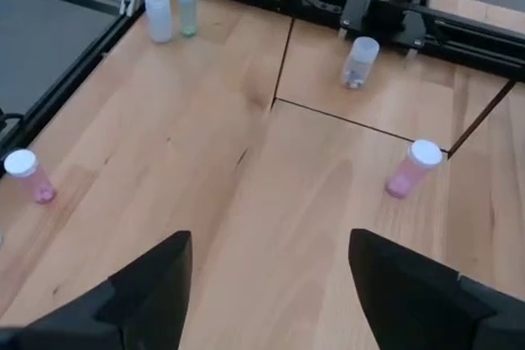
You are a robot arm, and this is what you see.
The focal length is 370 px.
Query: If the image is revealed gradually from the bottom up, which of the pink bottle seen at (423, 158) or the small bottle seen at (365, 47) appears last?
(a) the pink bottle (b) the small bottle
Result: b
Query: Which way should a virtual pan shift the view, left or right, so that the small bottle seen at (365, 47) drifts toward the edge?
(a) left (b) right
Result: a
Query: To tow the pink bottle seen at (423, 158) closer to the centre of the photo, which side of it should the rope be tied to, left or right?
(a) left (b) right
Result: a
Query: If two balls were rolled at equal speed straight from the camera, one to the small bottle seen at (365, 47) and one to the pink bottle seen at (423, 158), which object would be hit later, the small bottle seen at (365, 47) or the pink bottle seen at (423, 158)?
(a) the small bottle (b) the pink bottle
Result: a
Query: If this photo were printed on clear film and viewed from the front, would the round whitish cap seen at (20, 162) be on the right or left of the small bottle seen at (365, 47)?
(a) left (b) right
Result: a
